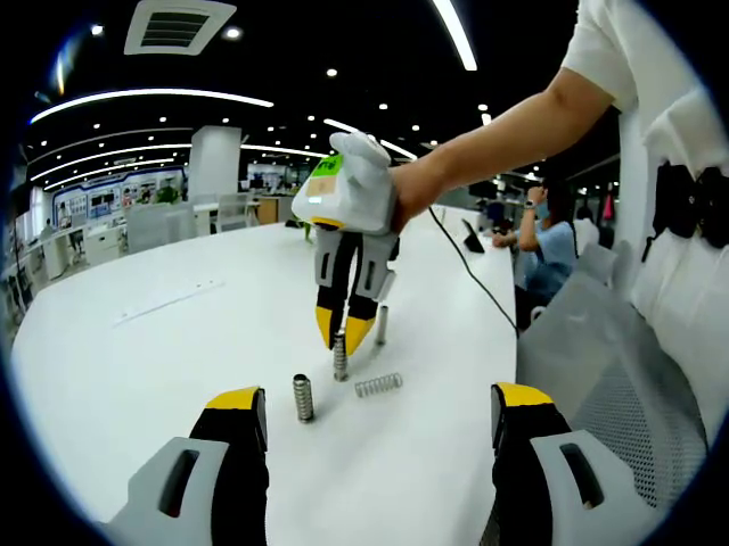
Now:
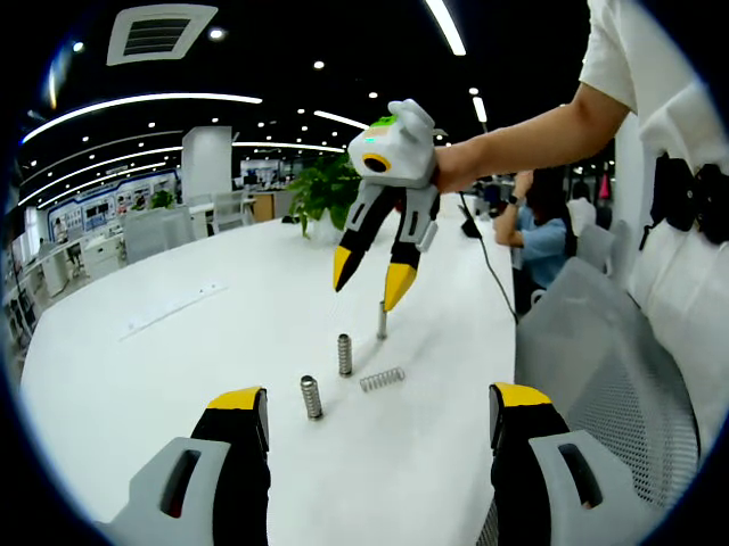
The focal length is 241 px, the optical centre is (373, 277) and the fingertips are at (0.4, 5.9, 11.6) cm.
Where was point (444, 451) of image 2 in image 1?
[441, 458]
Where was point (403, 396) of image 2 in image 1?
[400, 402]
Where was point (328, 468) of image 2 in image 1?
[319, 471]
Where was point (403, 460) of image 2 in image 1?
[399, 464]
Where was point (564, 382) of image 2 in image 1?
[566, 394]
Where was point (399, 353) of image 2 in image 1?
[397, 359]
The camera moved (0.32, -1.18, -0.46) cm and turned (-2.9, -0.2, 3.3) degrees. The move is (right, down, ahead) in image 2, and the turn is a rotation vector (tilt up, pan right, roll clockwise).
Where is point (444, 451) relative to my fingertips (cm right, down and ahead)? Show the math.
In image 1: (441, 458)
Lens distortion: too large to triangulate
Depth ≈ 17.8 cm
Right of the camera ≈ 6.8 cm
Down from the camera ≈ 16.5 cm
From the fingertips = (right, down, depth) - fingertips = (6.8, 16.5, 17.8) - (0.4, 5.9, 11.6) = (6.4, 10.6, 6.2) cm
Between the fingers? no
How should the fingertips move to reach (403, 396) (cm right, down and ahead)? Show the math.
In image 1: (400, 402)
Lens distortion: too large to triangulate
Depth ≈ 24.7 cm
Right of the camera ≈ 3.4 cm
Down from the camera ≈ 13.5 cm
From the fingertips = (right, down, depth) - fingertips = (3.4, 13.5, 24.7) - (0.4, 5.9, 11.6) = (3.0, 7.6, 13.1) cm
Between the fingers? no
